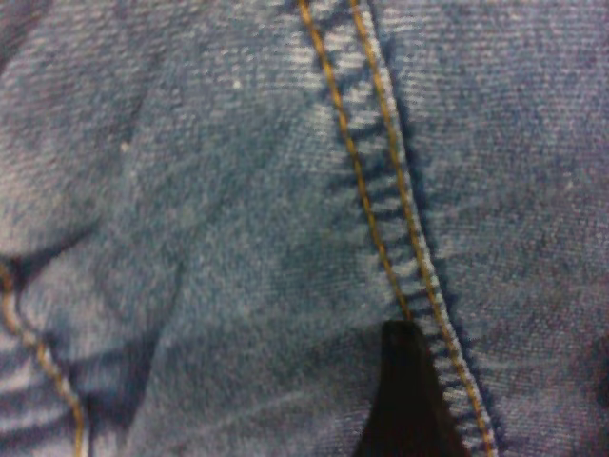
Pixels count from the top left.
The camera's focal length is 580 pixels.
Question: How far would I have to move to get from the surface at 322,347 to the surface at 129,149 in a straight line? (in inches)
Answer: 2.1

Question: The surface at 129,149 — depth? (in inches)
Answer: 4.3

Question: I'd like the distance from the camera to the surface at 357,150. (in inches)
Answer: 4.4

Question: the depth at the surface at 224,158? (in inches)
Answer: 4.3

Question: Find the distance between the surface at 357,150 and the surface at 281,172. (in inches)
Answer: 0.6

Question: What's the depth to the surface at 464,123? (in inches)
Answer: 4.4

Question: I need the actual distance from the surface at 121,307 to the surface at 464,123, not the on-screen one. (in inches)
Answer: 3.0

